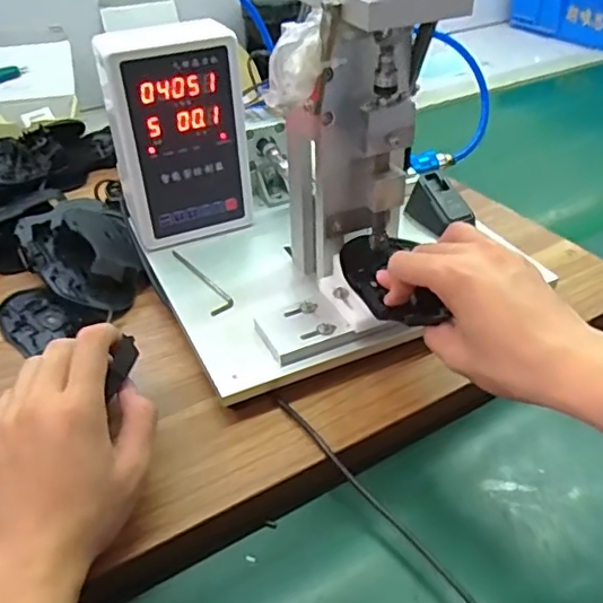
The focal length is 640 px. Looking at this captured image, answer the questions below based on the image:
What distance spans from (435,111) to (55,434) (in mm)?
847

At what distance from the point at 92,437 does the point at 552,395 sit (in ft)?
0.828

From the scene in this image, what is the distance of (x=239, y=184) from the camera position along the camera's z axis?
0.595 metres

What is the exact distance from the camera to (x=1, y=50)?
925mm

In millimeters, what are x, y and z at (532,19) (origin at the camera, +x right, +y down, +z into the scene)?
(485, -591, 1343)

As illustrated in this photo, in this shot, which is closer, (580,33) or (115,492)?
(115,492)

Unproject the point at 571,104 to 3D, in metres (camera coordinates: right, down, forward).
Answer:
(0.551, -0.402, 1.304)

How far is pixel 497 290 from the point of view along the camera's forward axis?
0.365 metres

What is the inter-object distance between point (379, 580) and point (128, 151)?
38.4 cm

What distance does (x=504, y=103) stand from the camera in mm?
1330

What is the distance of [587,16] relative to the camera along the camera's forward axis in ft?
3.987

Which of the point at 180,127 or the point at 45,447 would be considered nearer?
the point at 45,447

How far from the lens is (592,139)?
132.5 centimetres

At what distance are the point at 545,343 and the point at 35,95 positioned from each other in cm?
82.4

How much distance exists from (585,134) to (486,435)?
3.506ft

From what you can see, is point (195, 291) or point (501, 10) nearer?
point (195, 291)

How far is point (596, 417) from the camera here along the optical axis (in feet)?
1.091

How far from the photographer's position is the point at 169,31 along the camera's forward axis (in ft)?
1.709

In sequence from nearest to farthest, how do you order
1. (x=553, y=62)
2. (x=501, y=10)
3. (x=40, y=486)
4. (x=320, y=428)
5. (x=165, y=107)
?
(x=40, y=486) → (x=320, y=428) → (x=165, y=107) → (x=553, y=62) → (x=501, y=10)

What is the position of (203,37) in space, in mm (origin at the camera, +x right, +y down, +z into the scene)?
(-79, -213, 516)

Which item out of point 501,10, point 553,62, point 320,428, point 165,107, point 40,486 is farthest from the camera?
point 501,10

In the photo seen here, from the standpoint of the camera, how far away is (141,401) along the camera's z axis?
38.1 centimetres
